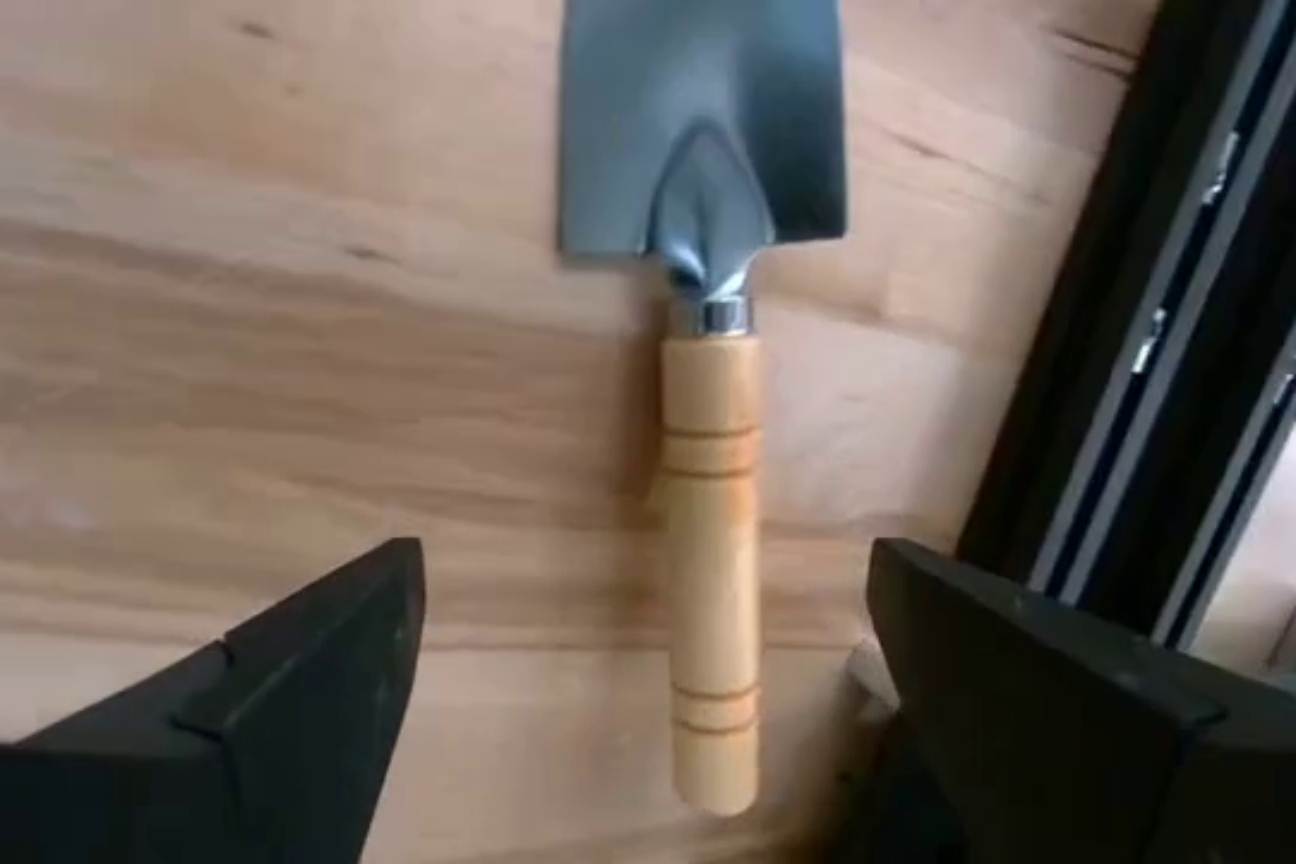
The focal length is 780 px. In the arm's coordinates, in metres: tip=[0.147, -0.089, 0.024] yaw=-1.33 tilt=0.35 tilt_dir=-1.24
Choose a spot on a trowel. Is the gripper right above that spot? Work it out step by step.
Trowel: pixel (706, 361)
Where the gripper would land: (575, 469)
Gap right in the image: about 0.019 m
Gap up in the image: about 0.022 m
Image right, in the arm's axes = (cos(yaw), sin(yaw)) = (cos(-1.33), sin(-1.33)) = (0.238, -0.971)
Image up, in the arm's axes = (-sin(yaw), cos(yaw)) = (0.971, 0.238)
Move = gap right * image right + gap up * image up = 0.019 * (0.238, -0.971) + 0.022 * (0.971, 0.238) = (0.026, -0.013) m
Target = tip + move = (0.147, -0.089) + (0.026, -0.013) = (0.173, -0.102) m
Distance to move = sqrt(0.026^2 + (-0.013)^2) = 0.029 m
Lined up (within 0.02 m)? 0.029 >= 0.02, so no
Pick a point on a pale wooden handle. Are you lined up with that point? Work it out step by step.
Pale wooden handle: pixel (711, 565)
Where the gripper would land: (575, 469)
Gap right in the image: about 0.020 m
Gap up in the image: about -0.014 m
Image right, in the arm's axes = (cos(yaw), sin(yaw)) = (cos(-1.33), sin(-1.33)) = (0.238, -0.971)
Image up, in the arm's axes = (-sin(yaw), cos(yaw)) = (0.971, 0.238)
Move = gap right * image right + gap up * image up = 0.020 * (0.238, -0.971) + (-0.014) * (0.971, 0.238) = (-0.009, -0.023) m
Target = tip + move = (0.147, -0.089) + (-0.009, -0.023) = (0.138, -0.112) m
Distance to move = sqrt((-0.009)^2 + (-0.023)^2) = 0.025 m
Lined up (within 0.02 m)? 0.025 >= 0.02, so no
